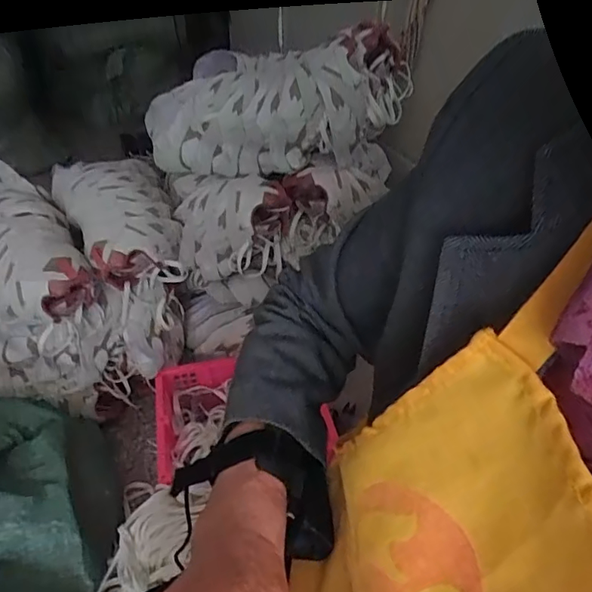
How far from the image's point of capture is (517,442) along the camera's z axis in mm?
208

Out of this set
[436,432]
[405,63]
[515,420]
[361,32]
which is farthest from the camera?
[405,63]

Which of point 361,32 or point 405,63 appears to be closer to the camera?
point 361,32

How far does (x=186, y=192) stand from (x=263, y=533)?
1.955ft

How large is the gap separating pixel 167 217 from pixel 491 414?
64.2cm

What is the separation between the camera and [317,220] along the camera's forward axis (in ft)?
2.60

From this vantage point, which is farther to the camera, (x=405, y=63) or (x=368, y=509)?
(x=405, y=63)

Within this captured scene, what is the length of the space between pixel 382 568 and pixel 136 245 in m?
0.59

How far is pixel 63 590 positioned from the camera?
618 millimetres

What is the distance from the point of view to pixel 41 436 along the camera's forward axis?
27.23 inches

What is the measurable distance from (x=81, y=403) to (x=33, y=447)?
0.503ft

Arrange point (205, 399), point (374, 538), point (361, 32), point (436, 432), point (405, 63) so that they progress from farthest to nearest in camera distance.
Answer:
1. point (205, 399)
2. point (405, 63)
3. point (361, 32)
4. point (374, 538)
5. point (436, 432)

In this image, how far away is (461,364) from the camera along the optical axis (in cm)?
22.0

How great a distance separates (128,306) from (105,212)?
0.561 feet

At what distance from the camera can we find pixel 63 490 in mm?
668

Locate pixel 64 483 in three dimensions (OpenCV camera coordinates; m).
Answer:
(-0.311, 0.252, 0.673)

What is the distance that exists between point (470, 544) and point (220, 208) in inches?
23.97

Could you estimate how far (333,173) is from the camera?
0.73 meters

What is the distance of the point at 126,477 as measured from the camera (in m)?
0.83

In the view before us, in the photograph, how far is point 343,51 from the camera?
64.4 cm

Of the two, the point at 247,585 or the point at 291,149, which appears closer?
the point at 247,585

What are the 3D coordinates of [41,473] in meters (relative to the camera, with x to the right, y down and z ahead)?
(-0.342, 0.237, 0.672)

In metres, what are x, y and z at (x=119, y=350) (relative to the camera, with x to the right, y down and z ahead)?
(-0.303, 0.094, 0.863)
